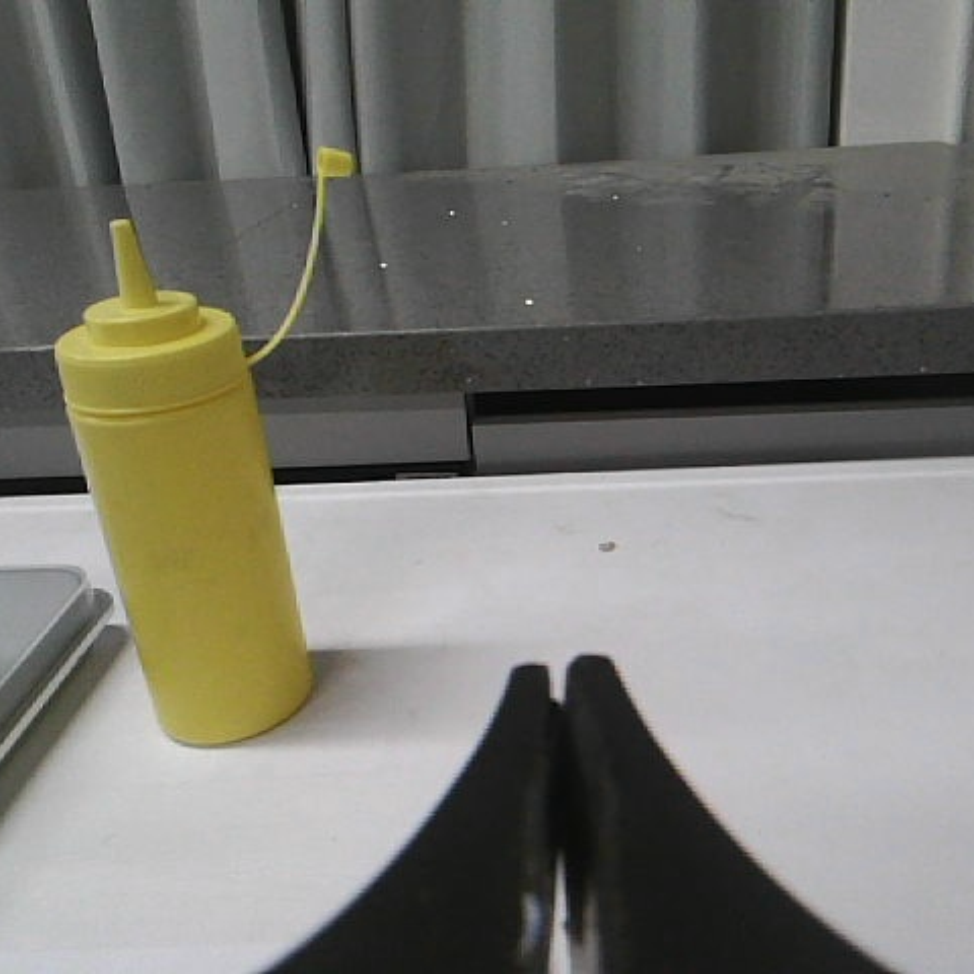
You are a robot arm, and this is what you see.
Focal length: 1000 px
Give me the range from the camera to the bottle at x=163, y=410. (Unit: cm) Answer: 33.7 centimeters
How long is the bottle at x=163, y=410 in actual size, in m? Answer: 0.199 meters
